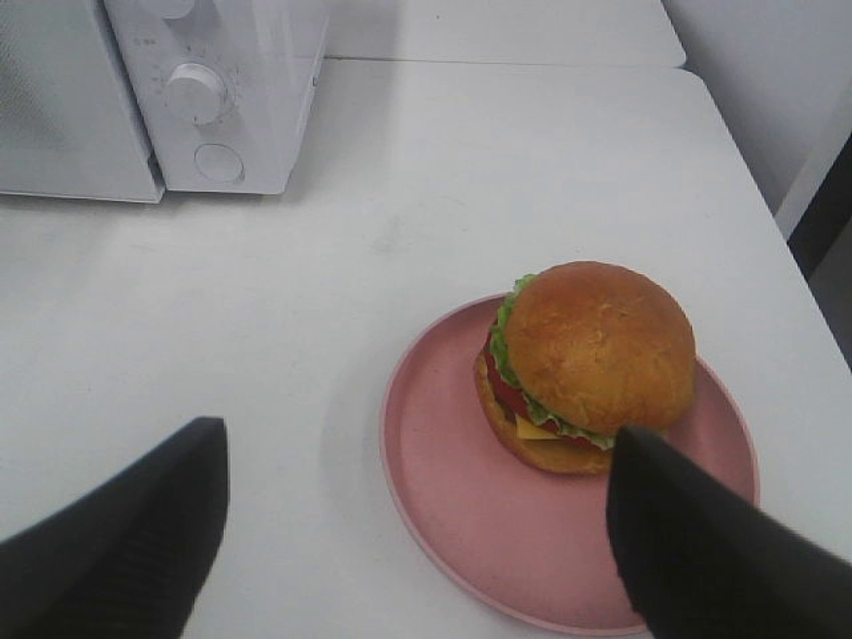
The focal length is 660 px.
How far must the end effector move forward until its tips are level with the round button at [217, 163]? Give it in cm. 40.1 cm
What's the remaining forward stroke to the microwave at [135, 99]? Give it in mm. 389 mm
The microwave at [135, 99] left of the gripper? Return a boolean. true
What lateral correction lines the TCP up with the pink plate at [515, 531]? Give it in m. right: 0.049 m
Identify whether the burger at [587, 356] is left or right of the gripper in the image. right
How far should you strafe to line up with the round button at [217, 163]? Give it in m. left: 0.147 m
